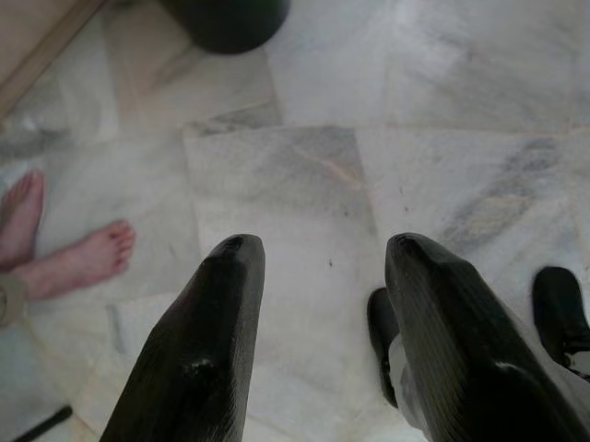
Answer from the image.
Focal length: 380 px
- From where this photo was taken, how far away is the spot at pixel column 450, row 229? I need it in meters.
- Roughly 0.624 meters.
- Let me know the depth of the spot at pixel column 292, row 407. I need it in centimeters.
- Roughly 61.8 centimeters.
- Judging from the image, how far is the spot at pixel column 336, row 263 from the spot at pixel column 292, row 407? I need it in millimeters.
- Roughly 253 millimeters.
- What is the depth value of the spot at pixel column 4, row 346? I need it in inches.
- Roughly 28.0 inches.
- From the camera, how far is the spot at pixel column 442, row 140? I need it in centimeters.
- Roughly 64.4 centimeters.
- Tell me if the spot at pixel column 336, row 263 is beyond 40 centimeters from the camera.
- Yes.
